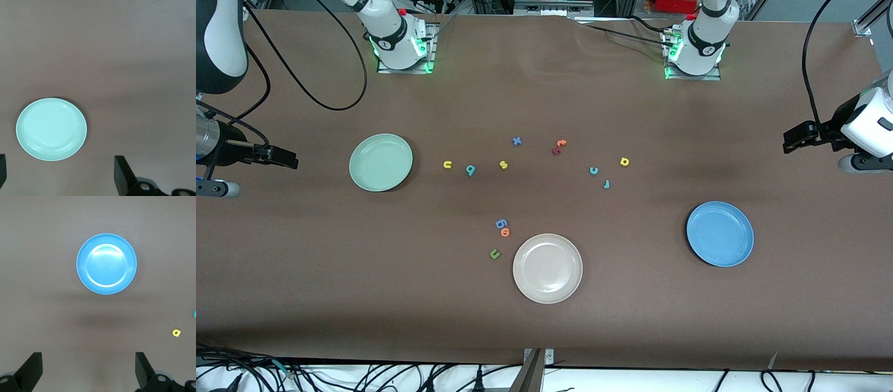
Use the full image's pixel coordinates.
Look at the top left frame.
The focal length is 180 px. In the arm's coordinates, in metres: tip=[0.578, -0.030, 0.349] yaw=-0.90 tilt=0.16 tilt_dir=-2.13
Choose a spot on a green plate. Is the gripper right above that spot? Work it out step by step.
Green plate: pixel (51, 128)
Going straight down, the gripper lands at: (61, 80)
Gap right in the image: about -0.033 m
Gap up in the image: about -0.143 m
Image right, in the arm's axes = (cos(yaw), sin(yaw)) = (cos(-0.90), sin(-0.90)) = (0.622, -0.783)
Image up, in the arm's axes = (-sin(yaw), cos(yaw)) = (0.783, 0.622)
Move = gap right * image right + gap up * image up = -0.033 * (0.622, -0.783) + (-0.143) * (0.783, 0.622) = (-0.132, -0.063) m
Goal = tip + move = (0.578, -0.030) + (-0.132, -0.063) = (0.446, -0.093) m
Distance to move = sqrt((-0.132)^2 + (-0.063)^2) = 0.146 m
Lined up (within 0.02 m)? 0.146 >= 0.02, so no
